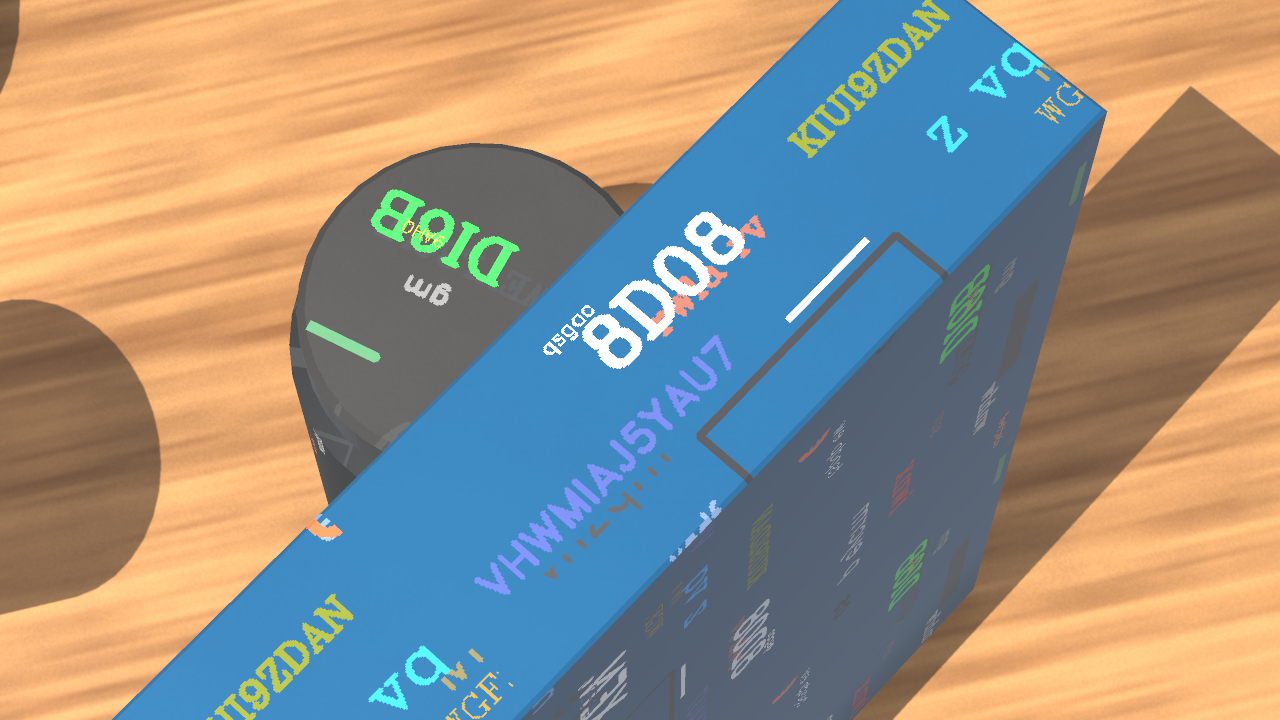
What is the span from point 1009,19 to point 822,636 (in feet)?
0.800

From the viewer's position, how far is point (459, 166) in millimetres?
740

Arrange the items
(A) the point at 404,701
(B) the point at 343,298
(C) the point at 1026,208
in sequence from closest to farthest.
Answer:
(A) the point at 404,701 → (C) the point at 1026,208 → (B) the point at 343,298

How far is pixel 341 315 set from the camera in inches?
28.62

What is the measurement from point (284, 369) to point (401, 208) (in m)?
0.128

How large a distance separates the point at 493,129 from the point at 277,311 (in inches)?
2.97

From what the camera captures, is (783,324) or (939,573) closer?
(783,324)

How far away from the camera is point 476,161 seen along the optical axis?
741 mm

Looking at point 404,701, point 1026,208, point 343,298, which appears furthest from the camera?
point 343,298

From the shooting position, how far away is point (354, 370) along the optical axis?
2.369 ft

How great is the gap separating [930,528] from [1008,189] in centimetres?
16.2

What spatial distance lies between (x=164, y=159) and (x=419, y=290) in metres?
0.170

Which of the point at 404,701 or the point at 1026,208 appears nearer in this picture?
the point at 404,701

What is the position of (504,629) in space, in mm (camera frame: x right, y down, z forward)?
(-22, 44, 545)

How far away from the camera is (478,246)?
733 mm

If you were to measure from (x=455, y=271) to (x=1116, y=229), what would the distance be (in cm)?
21.4

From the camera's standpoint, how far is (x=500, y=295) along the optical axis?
0.728 meters

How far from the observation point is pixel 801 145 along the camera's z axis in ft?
1.894

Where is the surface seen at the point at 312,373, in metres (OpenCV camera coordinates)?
(-0.071, 0.003, 0.723)

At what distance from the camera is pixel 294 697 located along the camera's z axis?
1.774ft

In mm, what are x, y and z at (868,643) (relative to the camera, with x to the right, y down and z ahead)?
(52, 65, 759)

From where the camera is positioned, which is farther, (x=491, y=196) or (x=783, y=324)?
(x=491, y=196)

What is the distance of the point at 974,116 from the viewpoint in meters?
0.579
